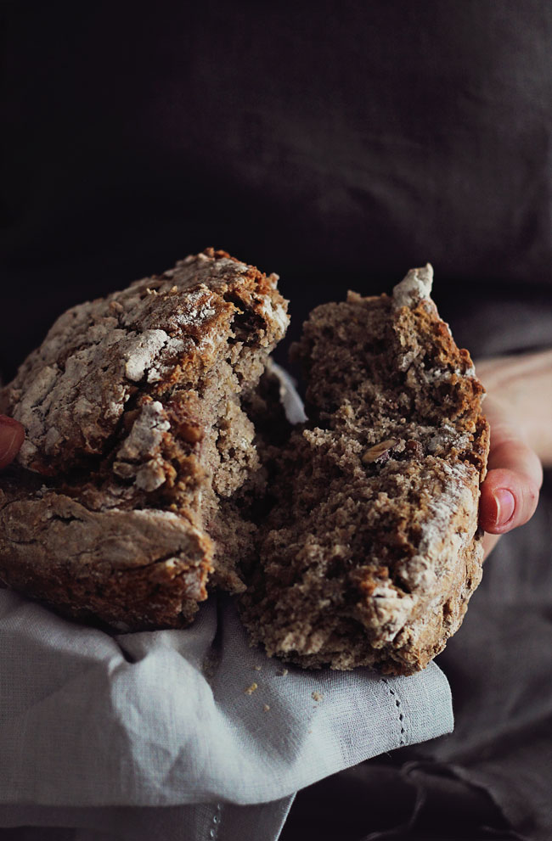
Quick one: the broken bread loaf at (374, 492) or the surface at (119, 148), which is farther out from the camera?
the surface at (119, 148)

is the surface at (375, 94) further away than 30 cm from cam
yes

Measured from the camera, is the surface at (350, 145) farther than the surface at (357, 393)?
yes

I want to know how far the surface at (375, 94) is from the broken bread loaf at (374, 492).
approx. 29.1 cm

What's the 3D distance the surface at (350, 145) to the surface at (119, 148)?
approx. 14.1 cm

